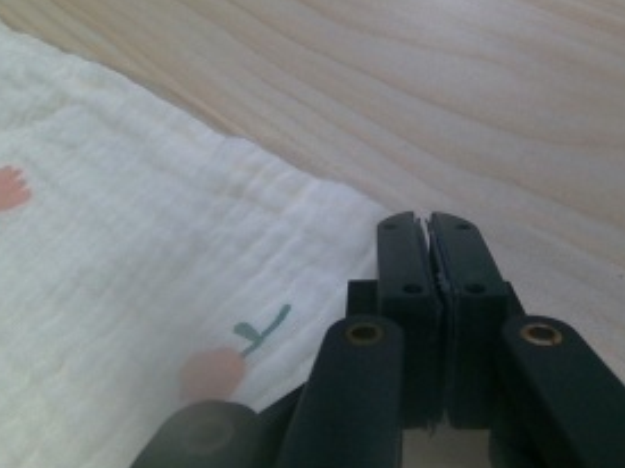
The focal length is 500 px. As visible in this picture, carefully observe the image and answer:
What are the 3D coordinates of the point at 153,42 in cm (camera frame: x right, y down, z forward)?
(-5.5, -6.7, 17.9)

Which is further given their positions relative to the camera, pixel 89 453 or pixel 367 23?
pixel 367 23

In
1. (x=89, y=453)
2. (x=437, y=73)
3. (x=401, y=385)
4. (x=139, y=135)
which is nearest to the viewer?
(x=401, y=385)

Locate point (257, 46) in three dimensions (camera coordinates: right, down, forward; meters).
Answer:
(-0.017, -0.061, 0.164)

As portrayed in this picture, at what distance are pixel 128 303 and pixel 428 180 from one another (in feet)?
0.267

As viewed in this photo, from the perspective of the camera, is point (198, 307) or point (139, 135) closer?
point (198, 307)

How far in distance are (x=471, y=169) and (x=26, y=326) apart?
12.0cm

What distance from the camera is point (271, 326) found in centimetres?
11.7

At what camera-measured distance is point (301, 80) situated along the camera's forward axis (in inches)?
5.95

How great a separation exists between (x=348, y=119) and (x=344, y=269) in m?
0.046

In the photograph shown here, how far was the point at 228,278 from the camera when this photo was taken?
12.6cm

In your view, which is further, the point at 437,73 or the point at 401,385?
the point at 437,73

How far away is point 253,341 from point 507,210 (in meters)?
0.067

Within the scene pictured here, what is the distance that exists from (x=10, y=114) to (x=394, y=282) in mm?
160

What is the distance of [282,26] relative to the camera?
6.51 inches

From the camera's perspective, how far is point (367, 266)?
4.03 inches

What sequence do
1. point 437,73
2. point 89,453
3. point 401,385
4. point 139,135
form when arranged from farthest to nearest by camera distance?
1. point 139,135
2. point 437,73
3. point 89,453
4. point 401,385

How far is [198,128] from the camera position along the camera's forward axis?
0.153 metres

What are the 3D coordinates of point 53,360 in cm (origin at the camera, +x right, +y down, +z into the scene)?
(-6.2, 3.0, 12.9)

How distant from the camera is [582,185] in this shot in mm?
110

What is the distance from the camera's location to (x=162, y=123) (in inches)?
6.23

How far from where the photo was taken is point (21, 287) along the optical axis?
14.3 centimetres

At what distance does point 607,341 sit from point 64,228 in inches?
5.58
